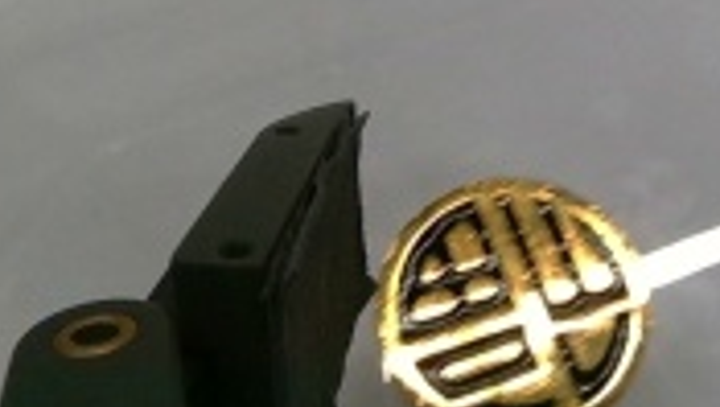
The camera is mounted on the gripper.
Q1. Find a round gold-and-black emblem knob and give the pixel.
A1. (512, 310)

